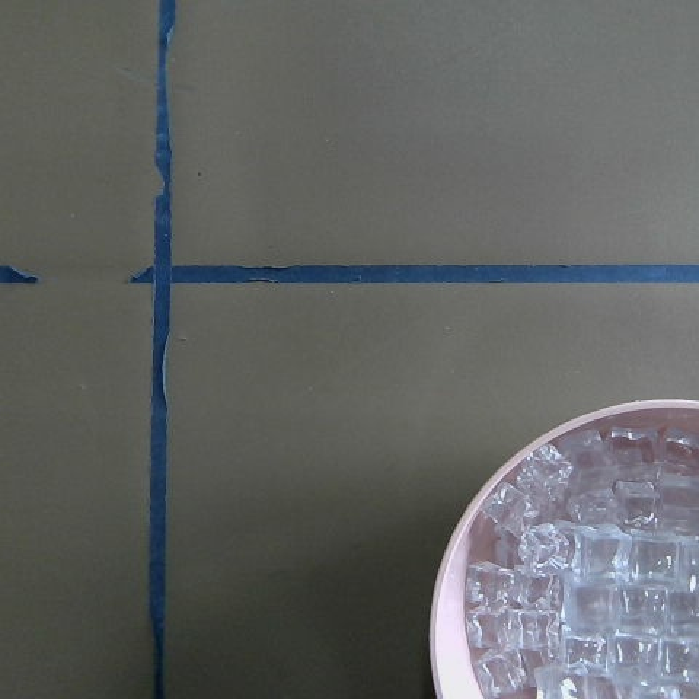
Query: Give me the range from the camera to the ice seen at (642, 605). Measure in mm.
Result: Estimated at 323 mm.
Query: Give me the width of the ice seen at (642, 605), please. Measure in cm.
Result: Something like 2 cm.
